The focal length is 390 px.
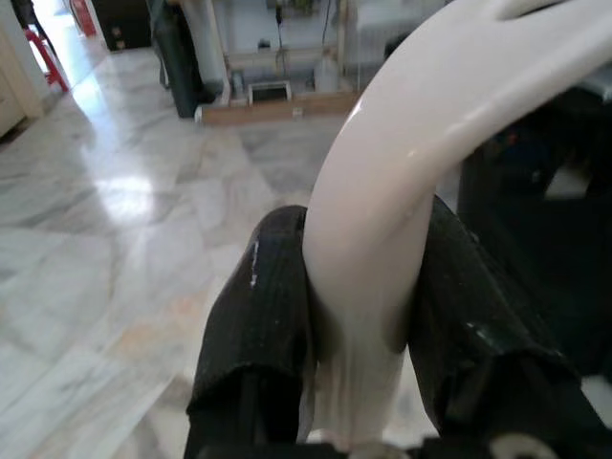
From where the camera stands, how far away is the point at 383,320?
2.68 inches

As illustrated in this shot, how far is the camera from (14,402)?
0.906 m

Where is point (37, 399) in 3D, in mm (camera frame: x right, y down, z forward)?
(-628, 408, 907)

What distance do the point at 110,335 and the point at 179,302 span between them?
0.192 m

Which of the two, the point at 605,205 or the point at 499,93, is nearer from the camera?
the point at 499,93

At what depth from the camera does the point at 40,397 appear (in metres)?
0.911

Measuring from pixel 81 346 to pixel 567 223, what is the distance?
125.9 centimetres

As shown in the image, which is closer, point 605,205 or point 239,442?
point 239,442

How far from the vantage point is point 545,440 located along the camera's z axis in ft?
0.273

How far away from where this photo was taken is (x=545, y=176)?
106.1 cm

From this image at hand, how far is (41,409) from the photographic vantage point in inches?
34.99

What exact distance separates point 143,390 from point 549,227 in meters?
1.034

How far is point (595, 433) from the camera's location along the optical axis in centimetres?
8.3

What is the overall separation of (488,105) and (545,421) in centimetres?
6.9

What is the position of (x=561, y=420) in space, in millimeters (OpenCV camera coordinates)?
(54, 41, 81)

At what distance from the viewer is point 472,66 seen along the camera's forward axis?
8.2cm

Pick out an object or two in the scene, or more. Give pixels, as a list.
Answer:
- white looped dustpan handle (382, 190)
